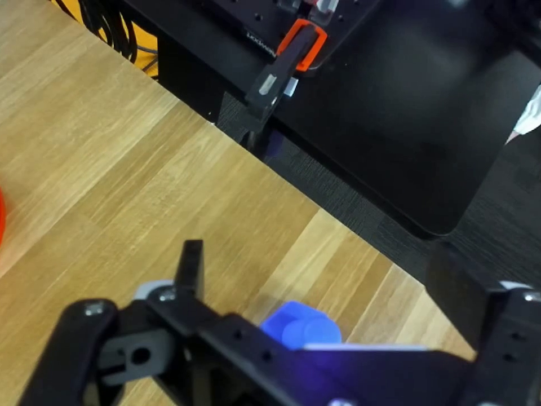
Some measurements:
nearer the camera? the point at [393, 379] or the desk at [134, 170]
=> the point at [393, 379]
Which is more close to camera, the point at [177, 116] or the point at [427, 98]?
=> the point at [177, 116]
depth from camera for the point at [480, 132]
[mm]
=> 367 mm
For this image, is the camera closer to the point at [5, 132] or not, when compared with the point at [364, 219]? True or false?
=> true
